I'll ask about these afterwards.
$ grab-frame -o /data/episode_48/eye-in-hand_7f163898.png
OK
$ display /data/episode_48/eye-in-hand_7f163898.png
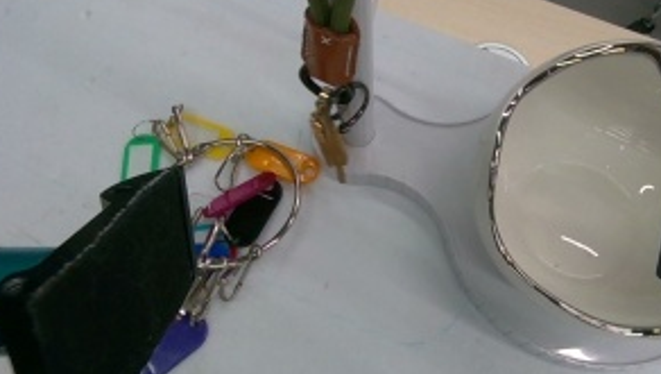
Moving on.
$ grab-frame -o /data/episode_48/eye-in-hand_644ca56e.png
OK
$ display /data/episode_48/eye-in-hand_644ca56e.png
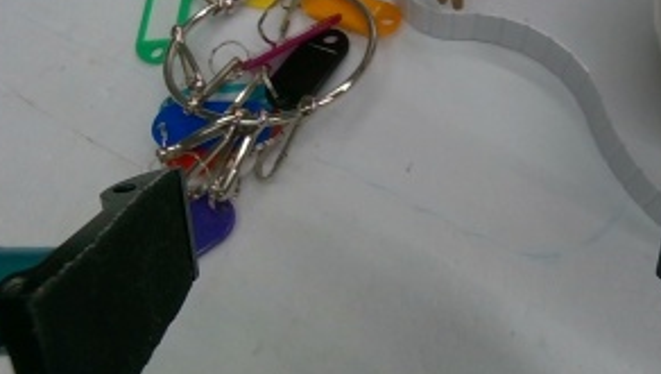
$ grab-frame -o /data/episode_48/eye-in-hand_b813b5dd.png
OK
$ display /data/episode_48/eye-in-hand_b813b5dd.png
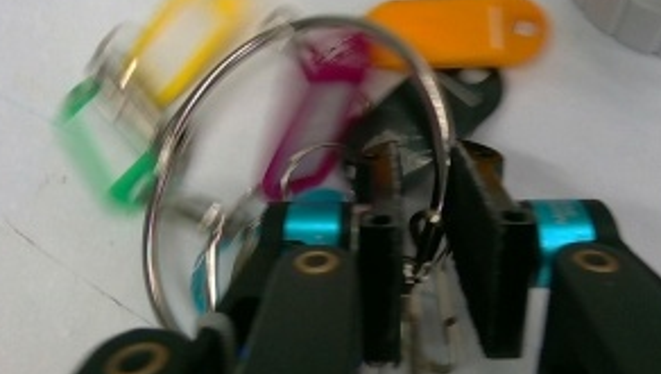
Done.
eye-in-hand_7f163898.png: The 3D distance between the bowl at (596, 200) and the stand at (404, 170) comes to 11.1 centimeters.
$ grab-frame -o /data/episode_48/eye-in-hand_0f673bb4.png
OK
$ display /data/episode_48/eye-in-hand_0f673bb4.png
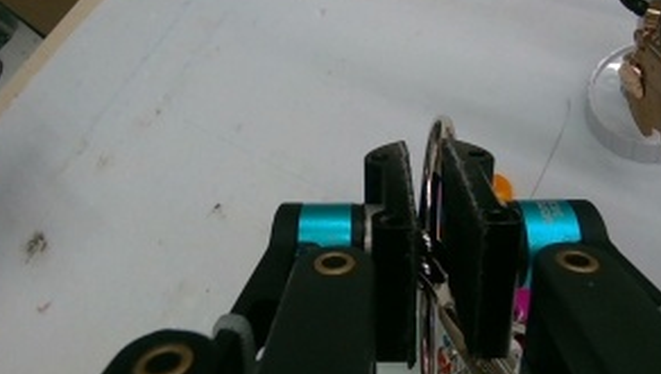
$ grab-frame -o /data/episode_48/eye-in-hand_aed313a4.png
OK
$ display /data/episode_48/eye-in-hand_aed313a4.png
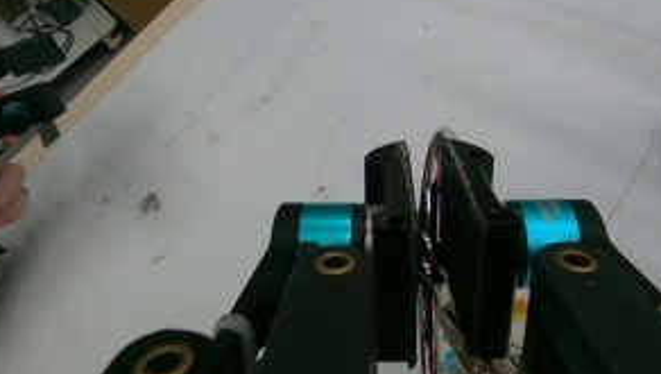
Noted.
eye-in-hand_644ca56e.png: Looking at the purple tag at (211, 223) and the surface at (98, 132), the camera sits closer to the purple tag at (211, 223).
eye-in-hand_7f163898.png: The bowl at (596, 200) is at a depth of 26.8 centimeters.
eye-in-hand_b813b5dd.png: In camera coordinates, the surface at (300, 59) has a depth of 13.6 centimeters.
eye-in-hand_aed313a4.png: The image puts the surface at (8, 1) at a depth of 214.0 centimeters.
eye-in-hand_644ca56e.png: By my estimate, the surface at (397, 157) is 19.1 centimeters from the camera.
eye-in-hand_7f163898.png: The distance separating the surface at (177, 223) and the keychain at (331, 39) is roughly 11.3 centimeters.
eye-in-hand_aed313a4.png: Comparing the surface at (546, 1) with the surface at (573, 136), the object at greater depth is the surface at (546, 1).
